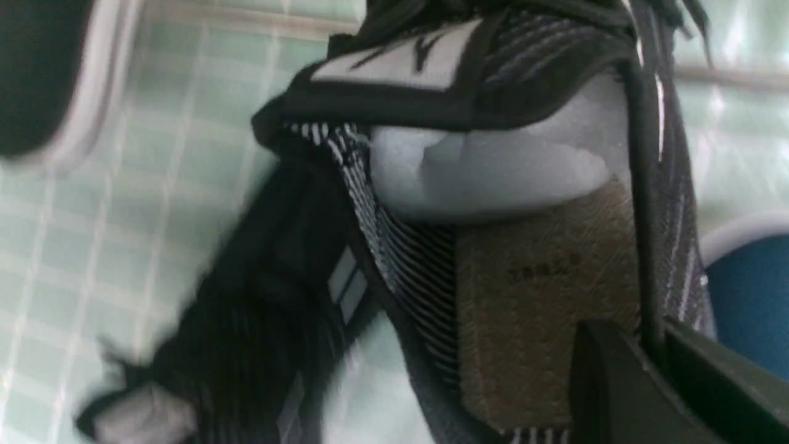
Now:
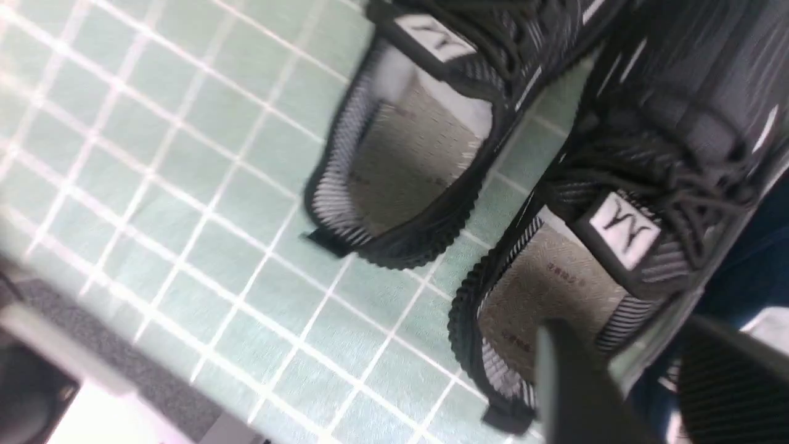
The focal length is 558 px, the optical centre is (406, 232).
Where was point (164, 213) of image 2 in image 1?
out of view
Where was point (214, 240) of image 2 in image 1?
out of view
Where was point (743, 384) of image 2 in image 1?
on the gripper
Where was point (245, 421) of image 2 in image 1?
out of view
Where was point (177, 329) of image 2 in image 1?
out of view
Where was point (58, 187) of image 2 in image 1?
out of view
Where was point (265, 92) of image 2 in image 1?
hidden
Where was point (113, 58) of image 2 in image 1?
out of view
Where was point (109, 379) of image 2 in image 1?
out of view
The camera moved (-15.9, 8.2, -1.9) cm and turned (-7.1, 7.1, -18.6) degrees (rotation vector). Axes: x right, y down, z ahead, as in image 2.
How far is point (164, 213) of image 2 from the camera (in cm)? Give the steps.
In image 1: out of view, so can't triangulate
Estimated depth ~ 37.7 cm
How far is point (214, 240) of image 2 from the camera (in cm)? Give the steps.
In image 1: out of view, so can't triangulate
Estimated depth ~ 37.2 cm
